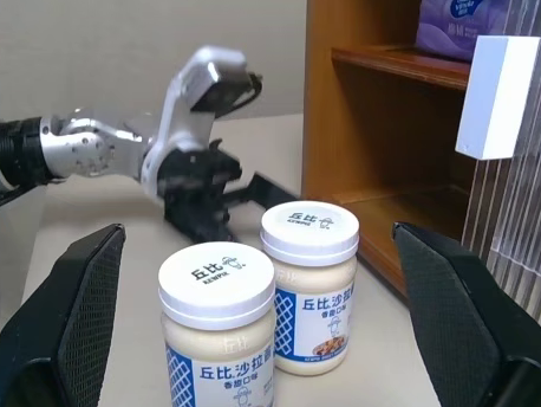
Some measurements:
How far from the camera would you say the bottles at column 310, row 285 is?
Somewhere near 249 mm.
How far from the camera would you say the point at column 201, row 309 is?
Somewhere near 194 mm.
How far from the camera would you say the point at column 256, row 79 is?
Somewhere near 354 mm.
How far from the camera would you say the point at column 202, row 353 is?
Somewhere near 200 mm.
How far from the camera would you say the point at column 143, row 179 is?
Somewhere near 369 mm.
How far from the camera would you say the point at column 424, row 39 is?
Somewhere near 340 mm.
